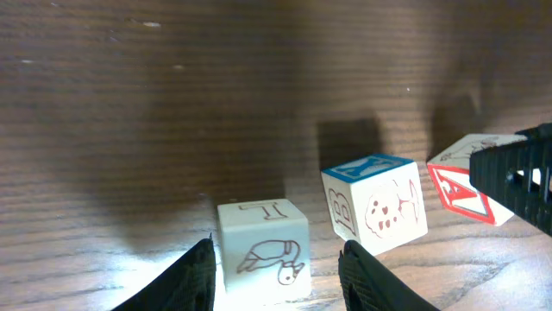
If you measured straight from the spot at pixel (x=443, y=191) to the spot at pixel (x=421, y=168) with a ruler, what would you get?
Options: 32mm | 16mm
-> 16mm
For this image, determine the depth of the spot at pixel (x=443, y=191).
Options: 292mm | 141mm
-> 141mm
Range to the spot at pixel (x=70, y=205)?
Options: 208mm | 413mm | 105mm
-> 105mm
distance camera the spot at pixel (x=337, y=293)
Options: 138mm | 94mm | 64mm
-> 138mm
The spot at pixel (x=235, y=17) and the spot at pixel (x=254, y=288): which of them is farther from the lens?
Options: the spot at pixel (x=254, y=288) | the spot at pixel (x=235, y=17)
-> the spot at pixel (x=235, y=17)
Depth estimate for the spot at pixel (x=421, y=168), please.
Options: 84mm | 49mm | 143mm
-> 143mm
Judging from the image, how far is the spot at pixel (x=337, y=254) from the spot at pixel (x=70, y=205)?
Options: 244mm | 116mm | 517mm | 1093mm
-> 116mm
How far away does the spot at pixel (x=337, y=254) sit from the point where this was shot?
Options: 136mm | 296mm | 62mm
-> 136mm
